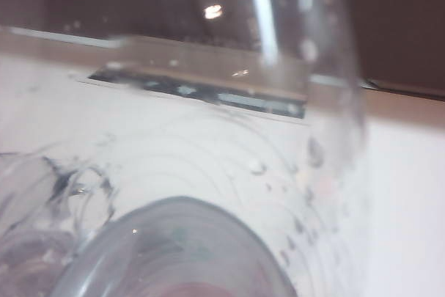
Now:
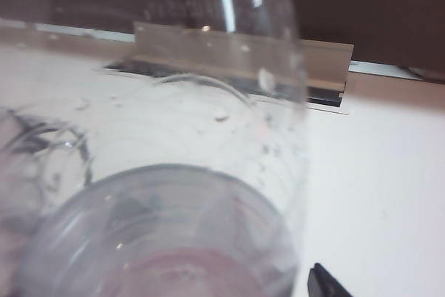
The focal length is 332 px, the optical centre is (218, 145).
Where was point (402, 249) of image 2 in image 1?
[359, 250]
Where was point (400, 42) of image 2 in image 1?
[360, 58]
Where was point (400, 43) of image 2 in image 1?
[360, 59]
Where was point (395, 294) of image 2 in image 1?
[353, 287]
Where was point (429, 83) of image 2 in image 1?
[384, 93]
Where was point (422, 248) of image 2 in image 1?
[374, 249]
